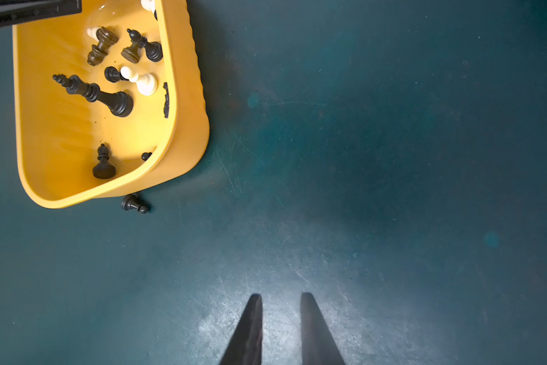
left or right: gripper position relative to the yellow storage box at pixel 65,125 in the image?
Right
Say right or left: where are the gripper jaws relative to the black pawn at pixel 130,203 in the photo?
Right
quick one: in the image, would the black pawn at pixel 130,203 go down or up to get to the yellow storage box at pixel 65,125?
Up
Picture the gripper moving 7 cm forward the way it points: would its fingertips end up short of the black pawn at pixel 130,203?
Yep
